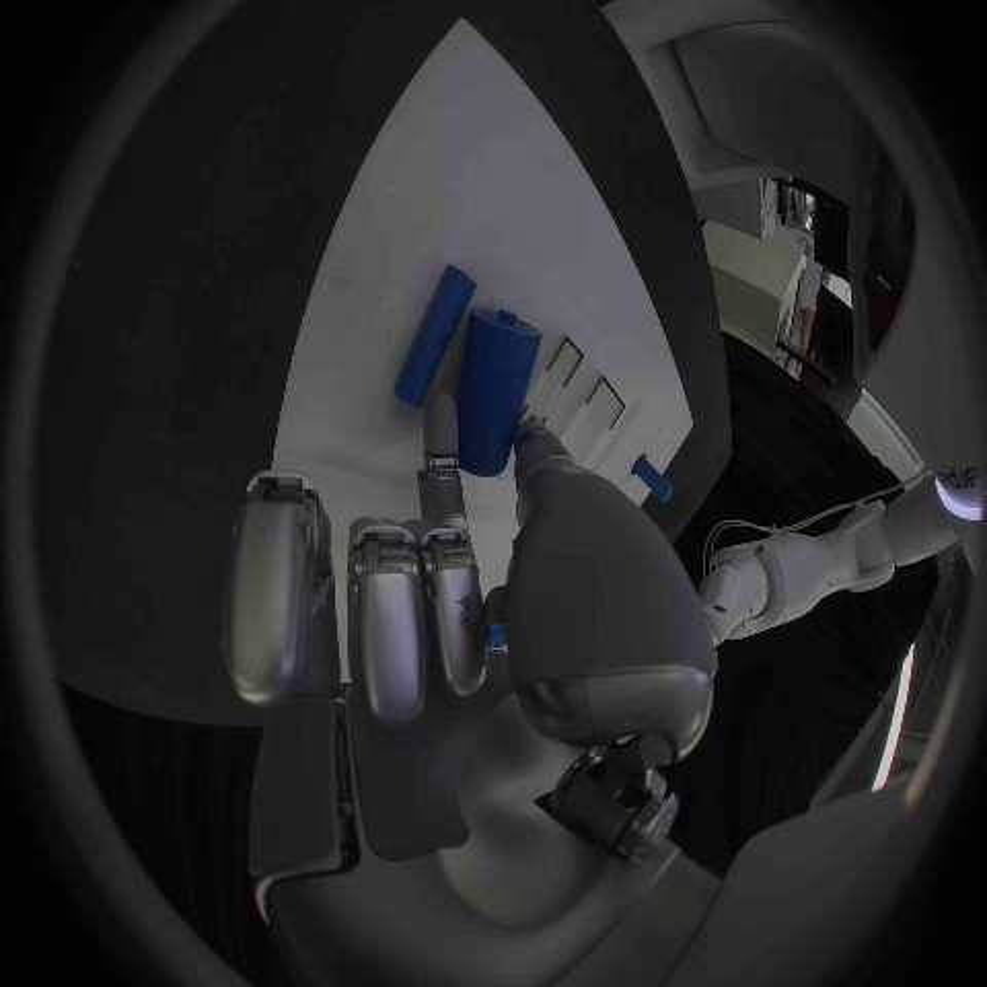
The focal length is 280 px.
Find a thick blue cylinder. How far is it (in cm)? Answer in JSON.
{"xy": [502, 350], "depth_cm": 10.6}
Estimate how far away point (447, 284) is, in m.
0.104
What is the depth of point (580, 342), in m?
0.160
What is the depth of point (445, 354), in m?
0.118
